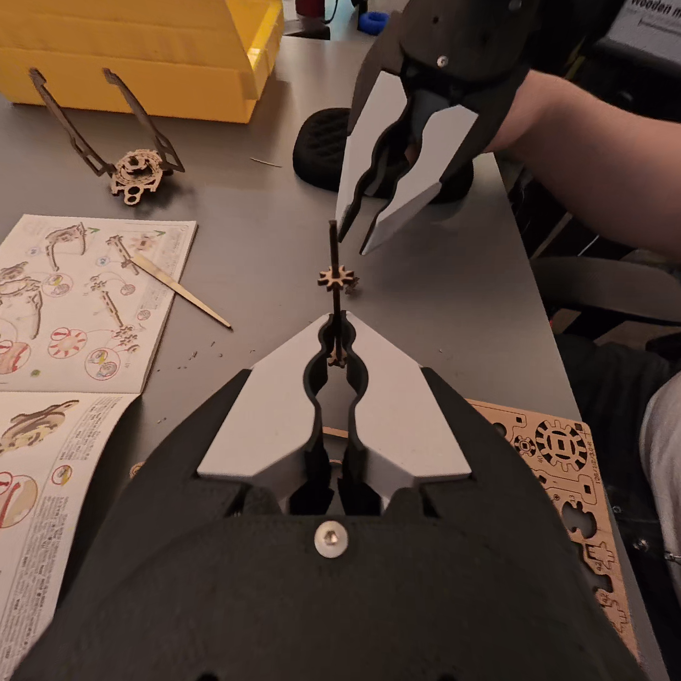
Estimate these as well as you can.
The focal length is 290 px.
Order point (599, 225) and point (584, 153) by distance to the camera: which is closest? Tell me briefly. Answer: Point (584, 153) is in front.
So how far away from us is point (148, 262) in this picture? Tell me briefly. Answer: I'd say 22.3 centimeters.
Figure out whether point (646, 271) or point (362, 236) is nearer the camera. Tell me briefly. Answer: Pretty sure it's point (362, 236).
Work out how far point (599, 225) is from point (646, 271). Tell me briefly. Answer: approx 21.1 centimeters
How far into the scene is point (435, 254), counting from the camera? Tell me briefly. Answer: About 25.1 centimeters from the camera.
